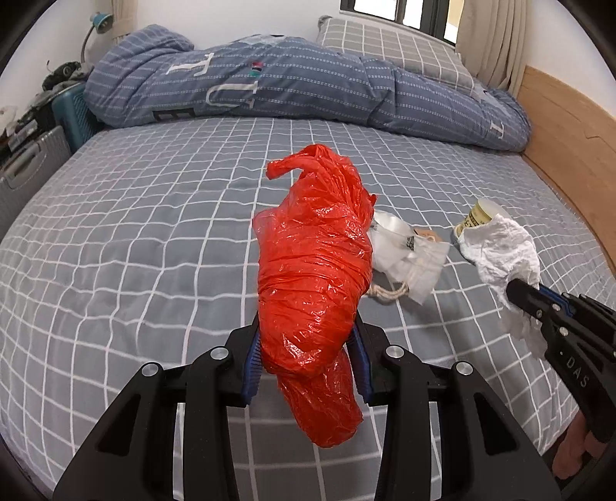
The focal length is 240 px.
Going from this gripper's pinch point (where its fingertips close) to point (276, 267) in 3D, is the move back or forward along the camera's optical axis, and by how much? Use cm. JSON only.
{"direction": "back", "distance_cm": 3.0}

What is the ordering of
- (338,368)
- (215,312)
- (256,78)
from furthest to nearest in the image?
1. (256,78)
2. (215,312)
3. (338,368)

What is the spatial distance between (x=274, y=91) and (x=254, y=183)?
1.228 ft

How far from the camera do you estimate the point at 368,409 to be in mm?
154

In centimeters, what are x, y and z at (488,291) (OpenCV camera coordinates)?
(23.6, 5.0, 23.6)

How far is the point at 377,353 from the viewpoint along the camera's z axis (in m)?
0.076

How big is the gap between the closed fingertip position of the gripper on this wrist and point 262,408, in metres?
0.087

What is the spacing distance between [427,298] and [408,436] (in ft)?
0.702

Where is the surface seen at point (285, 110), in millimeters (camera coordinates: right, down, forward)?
(-55, -400, 577)

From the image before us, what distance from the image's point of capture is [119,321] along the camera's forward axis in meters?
0.171

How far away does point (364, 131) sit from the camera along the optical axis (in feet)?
1.968

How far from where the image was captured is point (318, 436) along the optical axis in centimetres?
7.6

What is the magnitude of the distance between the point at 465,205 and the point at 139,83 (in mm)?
981

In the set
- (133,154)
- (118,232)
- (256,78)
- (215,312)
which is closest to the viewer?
(215,312)

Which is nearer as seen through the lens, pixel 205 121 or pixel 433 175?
pixel 433 175

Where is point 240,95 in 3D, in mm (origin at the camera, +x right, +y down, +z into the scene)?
(-182, -436, 535)

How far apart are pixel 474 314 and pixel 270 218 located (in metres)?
0.248

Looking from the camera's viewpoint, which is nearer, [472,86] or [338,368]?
[338,368]

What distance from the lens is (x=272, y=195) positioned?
1.072 feet

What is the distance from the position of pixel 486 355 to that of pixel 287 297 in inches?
9.29

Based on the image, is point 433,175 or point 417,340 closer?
point 417,340

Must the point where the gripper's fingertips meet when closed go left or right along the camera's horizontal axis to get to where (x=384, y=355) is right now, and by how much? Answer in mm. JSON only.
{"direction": "right", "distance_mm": 27}

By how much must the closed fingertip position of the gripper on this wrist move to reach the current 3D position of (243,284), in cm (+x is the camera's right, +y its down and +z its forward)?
(-5.9, -0.5, 8.6)

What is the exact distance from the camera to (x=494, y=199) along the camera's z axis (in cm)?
42.6

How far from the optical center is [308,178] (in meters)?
0.123

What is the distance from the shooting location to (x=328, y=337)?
0.082m

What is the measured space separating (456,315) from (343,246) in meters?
0.196
